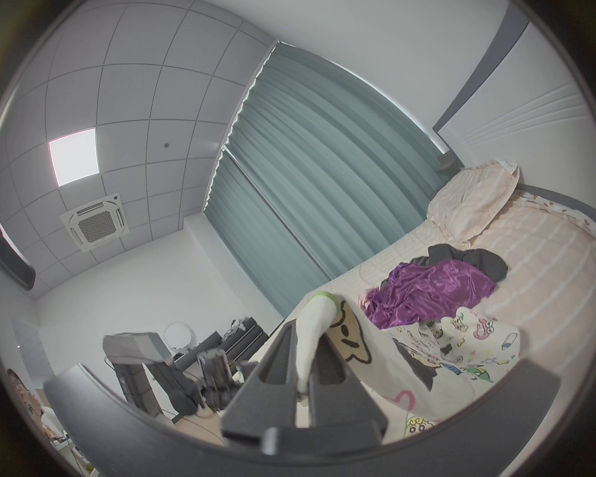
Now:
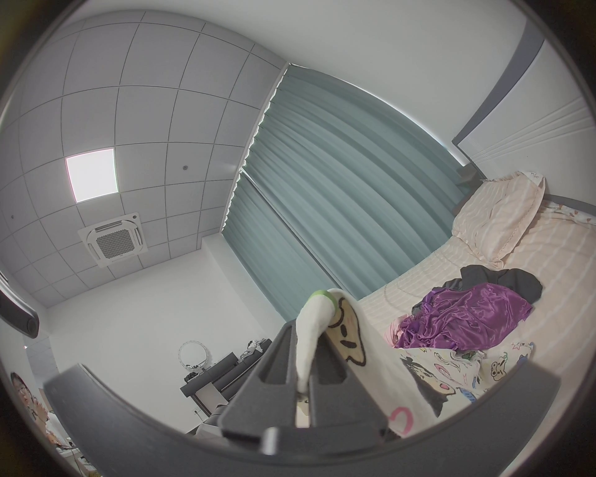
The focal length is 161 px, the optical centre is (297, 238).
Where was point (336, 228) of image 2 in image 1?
[316, 207]
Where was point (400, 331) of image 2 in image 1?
[368, 301]
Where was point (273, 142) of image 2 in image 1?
[257, 120]
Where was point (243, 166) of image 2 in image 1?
[226, 143]
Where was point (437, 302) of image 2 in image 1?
[402, 275]
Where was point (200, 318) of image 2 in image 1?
[184, 298]
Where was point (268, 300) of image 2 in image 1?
[251, 279]
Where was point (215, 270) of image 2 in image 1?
[197, 250]
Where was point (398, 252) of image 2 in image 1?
[375, 233]
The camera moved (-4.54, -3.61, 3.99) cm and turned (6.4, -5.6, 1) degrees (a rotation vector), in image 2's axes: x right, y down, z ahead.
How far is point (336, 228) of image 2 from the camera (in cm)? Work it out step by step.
Same point in image 1: (316, 207)
Lens distortion: small
Corrected for the turn = (316, 207) rotated by (-6.4, 5.6, -1) degrees = (331, 225)
Disparity in x = 331 − 336 = -5 px, too small to triangulate
Depth by eye ≈ 176.3 cm
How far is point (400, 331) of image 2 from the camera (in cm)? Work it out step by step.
Same point in image 1: (368, 301)
Lens distortion: too large to triangulate
Depth by eye ≈ 49.6 cm
